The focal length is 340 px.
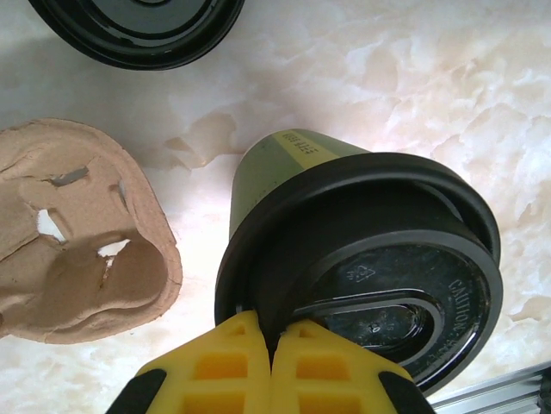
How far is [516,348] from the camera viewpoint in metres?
0.30

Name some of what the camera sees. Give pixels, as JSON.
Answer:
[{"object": "takeout coffee", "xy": [362, 260]}]

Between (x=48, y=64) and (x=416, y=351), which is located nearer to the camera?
(x=416, y=351)

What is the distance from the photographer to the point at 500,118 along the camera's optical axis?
0.701 feet

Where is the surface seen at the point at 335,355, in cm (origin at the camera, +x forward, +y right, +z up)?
(7.1, 1.4, -3.1)

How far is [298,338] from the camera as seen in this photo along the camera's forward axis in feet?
0.26

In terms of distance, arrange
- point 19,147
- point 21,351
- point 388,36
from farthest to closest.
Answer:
point 21,351, point 388,36, point 19,147

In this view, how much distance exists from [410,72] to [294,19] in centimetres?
7.4

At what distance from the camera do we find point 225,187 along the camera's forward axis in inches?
7.92

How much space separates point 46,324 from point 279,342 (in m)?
0.15

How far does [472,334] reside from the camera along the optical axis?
0.332ft

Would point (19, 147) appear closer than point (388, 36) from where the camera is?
Yes

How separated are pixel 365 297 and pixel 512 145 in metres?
0.20

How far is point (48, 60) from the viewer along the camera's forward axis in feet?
0.53

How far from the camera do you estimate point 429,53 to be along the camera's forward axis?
0.626 feet

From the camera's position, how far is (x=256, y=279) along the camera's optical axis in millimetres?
87

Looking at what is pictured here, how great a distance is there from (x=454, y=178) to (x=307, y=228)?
4.0cm

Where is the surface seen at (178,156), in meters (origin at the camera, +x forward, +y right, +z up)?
(0.190, -0.051, 0.030)
